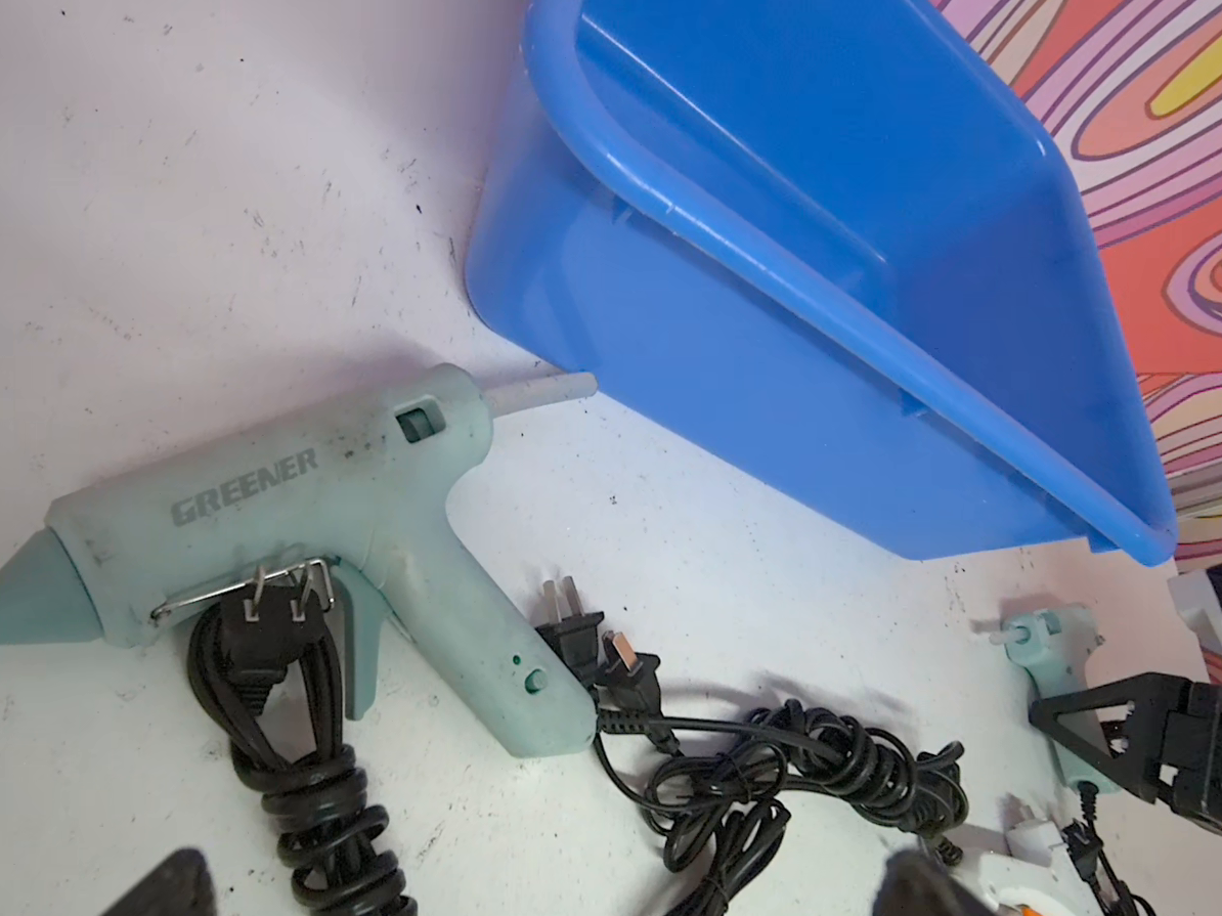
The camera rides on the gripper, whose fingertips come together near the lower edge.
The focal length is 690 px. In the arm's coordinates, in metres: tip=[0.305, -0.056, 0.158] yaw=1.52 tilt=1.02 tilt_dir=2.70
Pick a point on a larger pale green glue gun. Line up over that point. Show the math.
Larger pale green glue gun: at (299, 527)
Going straight down, the gripper lands at: (303, 870)
Offset right in the image ≈ -0.019 m
Offset up in the image ≈ 0.088 m
Image right, in the arm's axes = (cos(yaw), sin(yaw)) = (cos(1.52), sin(1.52)) = (0.051, 0.999)
Image up, in the arm's axes = (-sin(yaw), cos(yaw)) = (-0.999, 0.051)
Move = offset right × image right + offset up × image up = -0.019 × (0.051, 0.999) + 0.088 × (-0.999, 0.051) = (-0.089, -0.014) m
New position = tip + move = (0.305, -0.056) + (-0.089, -0.014) = (0.216, -0.070) m
Length of the move = √((-0.089)² + (-0.014)²) = 0.090 m
Lined up before the move (within 0.02 m)? 0.090 ≥ 0.02, so no
